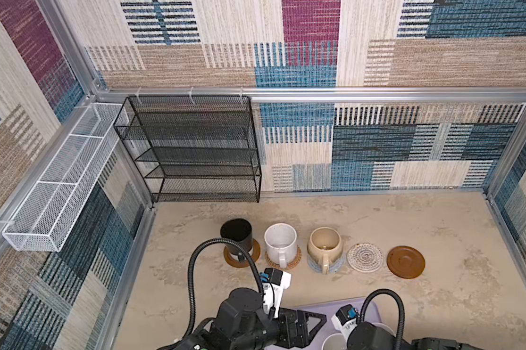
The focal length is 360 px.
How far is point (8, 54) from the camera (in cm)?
68.8
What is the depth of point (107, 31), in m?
0.84
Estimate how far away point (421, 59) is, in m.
0.91
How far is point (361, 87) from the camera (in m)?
0.97
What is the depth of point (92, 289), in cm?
94.2
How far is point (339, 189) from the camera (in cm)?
126.0
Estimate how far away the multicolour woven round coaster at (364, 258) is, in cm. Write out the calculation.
Endpoints: (351, 245), (377, 271)
Physical span ≈ 10.7 cm
Apparent span = √((377 - 351)² + (271 - 245)²) = 37 px
Depth = focal length · physical span / apparent span = 360 · 10.7 / 37 = 104.1 cm
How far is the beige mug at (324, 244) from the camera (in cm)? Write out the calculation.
Endpoints: (314, 228), (335, 259)
Physical span ≈ 10.8 cm
Apparent span = √((335 - 314)² + (259 - 228)²) = 37 px
Depth = focal length · physical span / apparent span = 360 · 10.8 / 37 = 105.1 cm
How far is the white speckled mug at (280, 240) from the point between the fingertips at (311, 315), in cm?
33.6
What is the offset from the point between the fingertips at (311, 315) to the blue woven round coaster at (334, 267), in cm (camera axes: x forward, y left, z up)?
28.5, -7.0, 7.1
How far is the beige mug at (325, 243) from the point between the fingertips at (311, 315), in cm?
32.1
